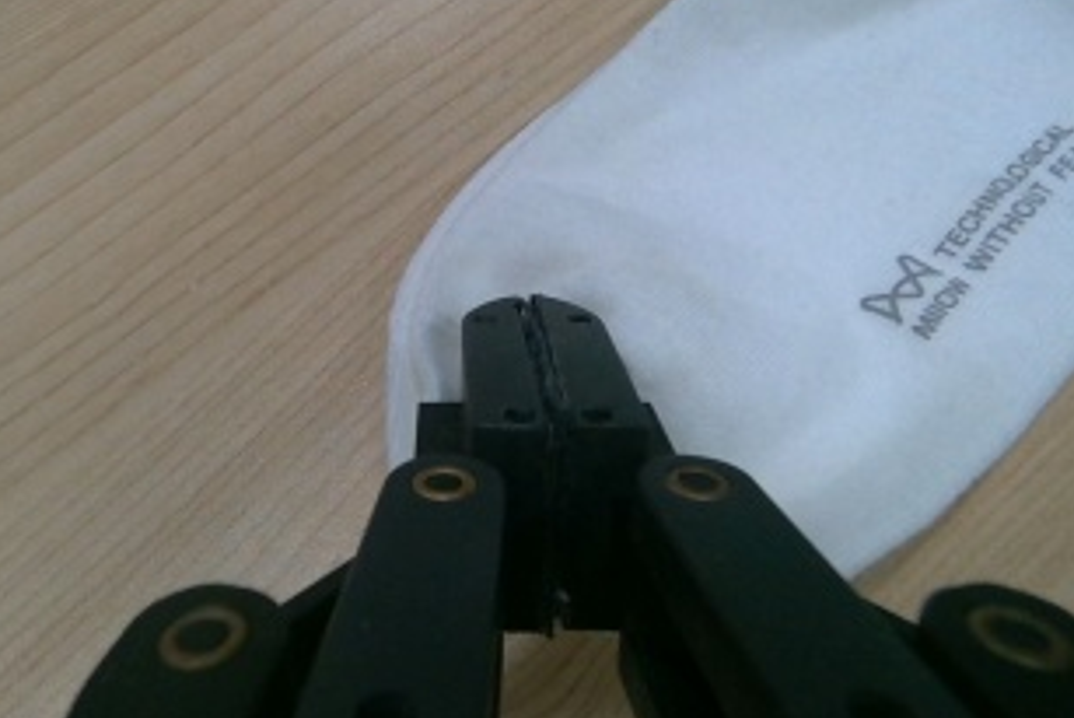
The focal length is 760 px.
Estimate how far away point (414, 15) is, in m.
0.155
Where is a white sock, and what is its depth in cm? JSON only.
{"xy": [848, 194], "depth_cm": 10.7}
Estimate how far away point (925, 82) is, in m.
0.116
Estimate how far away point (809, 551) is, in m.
0.061
